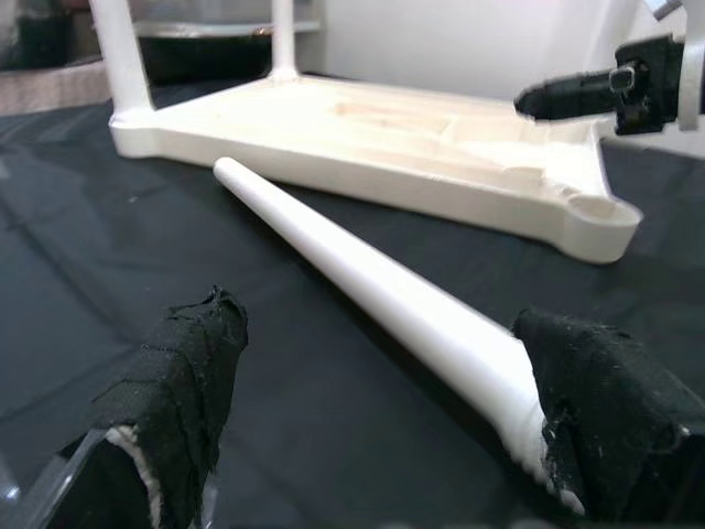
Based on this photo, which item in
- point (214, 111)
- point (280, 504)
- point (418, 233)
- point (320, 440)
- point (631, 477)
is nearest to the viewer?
point (631, 477)

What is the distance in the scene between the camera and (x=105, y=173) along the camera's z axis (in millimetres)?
439

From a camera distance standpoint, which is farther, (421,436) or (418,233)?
(418,233)

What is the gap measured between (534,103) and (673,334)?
185mm

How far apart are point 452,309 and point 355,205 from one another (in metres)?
0.219

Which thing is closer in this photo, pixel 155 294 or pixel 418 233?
pixel 155 294

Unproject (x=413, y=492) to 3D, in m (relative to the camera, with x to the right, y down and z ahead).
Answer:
(0.022, 0.093, 0.179)

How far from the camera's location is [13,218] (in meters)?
0.352

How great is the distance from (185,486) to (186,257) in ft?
0.888

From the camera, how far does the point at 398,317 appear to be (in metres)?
0.216

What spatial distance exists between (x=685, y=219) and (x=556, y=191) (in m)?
0.154

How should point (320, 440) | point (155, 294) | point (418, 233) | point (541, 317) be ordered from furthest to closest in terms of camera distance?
1. point (418, 233)
2. point (155, 294)
3. point (320, 440)
4. point (541, 317)

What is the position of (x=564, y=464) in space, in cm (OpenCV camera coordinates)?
(3.7, 3.6, 7.9)

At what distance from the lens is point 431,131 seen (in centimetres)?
51.6

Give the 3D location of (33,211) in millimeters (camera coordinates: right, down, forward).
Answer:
(-270, -42, 364)

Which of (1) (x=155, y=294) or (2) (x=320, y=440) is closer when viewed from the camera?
(2) (x=320, y=440)

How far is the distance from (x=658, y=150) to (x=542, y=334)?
656mm

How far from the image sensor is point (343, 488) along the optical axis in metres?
0.179

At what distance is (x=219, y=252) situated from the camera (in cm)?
32.7

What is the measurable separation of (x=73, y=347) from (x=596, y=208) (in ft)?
1.212

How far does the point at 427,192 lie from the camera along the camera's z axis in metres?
0.381

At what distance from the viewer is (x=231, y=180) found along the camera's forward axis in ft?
1.277

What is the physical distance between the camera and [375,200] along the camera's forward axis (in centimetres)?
40.2
